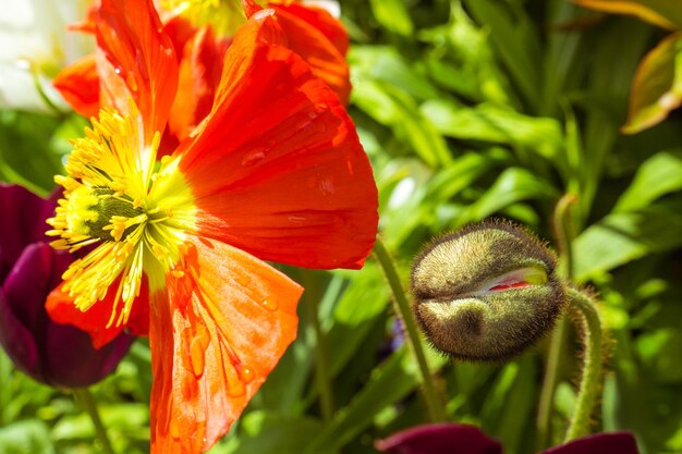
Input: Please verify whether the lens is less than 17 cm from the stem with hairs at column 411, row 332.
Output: nope
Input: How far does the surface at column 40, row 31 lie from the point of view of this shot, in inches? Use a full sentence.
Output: The z-distance from the camera to the surface at column 40, row 31 is 13.2 in.
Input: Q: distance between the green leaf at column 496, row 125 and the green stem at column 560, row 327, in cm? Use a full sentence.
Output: A string stretched from the green leaf at column 496, row 125 to the green stem at column 560, row 327 would measure 9.9 cm.
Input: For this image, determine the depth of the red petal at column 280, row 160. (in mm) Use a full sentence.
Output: The red petal at column 280, row 160 has a depth from the camera of 220 mm.
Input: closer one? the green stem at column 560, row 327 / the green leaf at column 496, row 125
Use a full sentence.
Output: Between the green stem at column 560, row 327 and the green leaf at column 496, row 125, the one more in the foreground is the green stem.
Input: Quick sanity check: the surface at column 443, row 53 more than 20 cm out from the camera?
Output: yep
